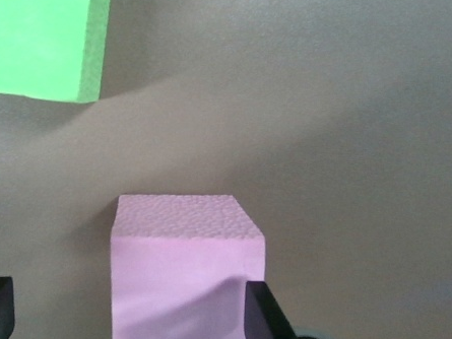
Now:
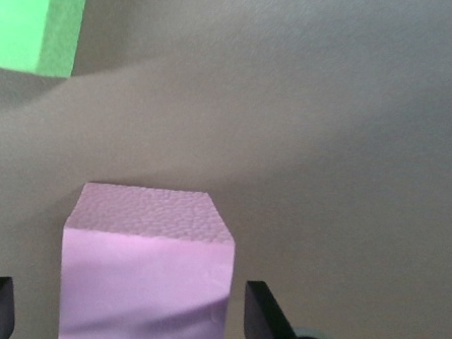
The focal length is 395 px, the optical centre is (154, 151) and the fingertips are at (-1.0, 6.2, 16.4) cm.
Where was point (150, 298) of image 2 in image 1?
[192, 294]
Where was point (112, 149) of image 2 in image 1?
[141, 162]
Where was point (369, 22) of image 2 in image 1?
[367, 25]
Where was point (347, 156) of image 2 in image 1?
[359, 150]
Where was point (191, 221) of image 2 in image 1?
[222, 222]
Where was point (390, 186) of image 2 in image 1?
[402, 174]
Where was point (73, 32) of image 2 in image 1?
[99, 60]
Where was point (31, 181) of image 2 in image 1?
[70, 197]
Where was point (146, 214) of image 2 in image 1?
[181, 219]
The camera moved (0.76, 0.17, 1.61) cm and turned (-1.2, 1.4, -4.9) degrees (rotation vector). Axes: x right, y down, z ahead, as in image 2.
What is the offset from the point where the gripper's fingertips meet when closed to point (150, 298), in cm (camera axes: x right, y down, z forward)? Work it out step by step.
In image 1: (192, 294)
Lens distortion: small
With the camera's turn undone = (192, 294) rotated by (1.2, -1.4, 4.9) degrees = (170, 287)
Parallax in x = 170 - 150 = 20 px
Pixels from centre = 170 - 154 = 16 px
Depth = (focal length × move right - pixels from centre × move ahead) / parallax = (395 × 0.76 - 16 × 1.61) / 20 = (300.2 - 25.76) / 20 = 274.44 / 20 = 13.7 cm
Right of the camera = (x - centre x) × depth / focal length = (150 - 154) × 13.7 / 395 = -0.1 cm
Down from the camera = (y - centre y) × depth / focal length = (298 - 151) × 13.7 / 395 = 5.1 cm
From the fingertips = (right, down, depth) - fingertips = (-0.1, 5.1, 13.7) - (-1.0, 6.2, 16.4) = (0.9, -1.1, -2.7) cm
Between the fingers? maybe
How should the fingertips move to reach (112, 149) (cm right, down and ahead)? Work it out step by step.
In image 1: (141, 162)
Lens distortion: small
With the camera's turn undone = (141, 162) rotated by (1.2, -1.4, 4.9) degrees = (131, 152)
Parallax in x = 131 - 112 = 19 px
Pixels from centre = 131 - 154 = -23 px
Depth = (focal length × move right - pixels from centre × move ahead) / parallax = (395 × 0.76 - (-23) × 1.61) / 19 = (300.2 - (-37.03)) / 19 = 337.23 / 19 = 17.7 cm
Right of the camera = (x - centre x) × depth / focal length = (112 - 154) × 17.7 / 395 = -1.9 cm
Down from the camera = (y - centre y) × depth / focal length = (149 - 151) × 17.7 / 395 = -0.1 cm
From the fingertips = (right, down, depth) - fingertips = (-1.9, -0.1, 17.7) - (-1.0, 6.2, 16.4) = (-0.9, -6.3, 1.3) cm
Between the fingers? no
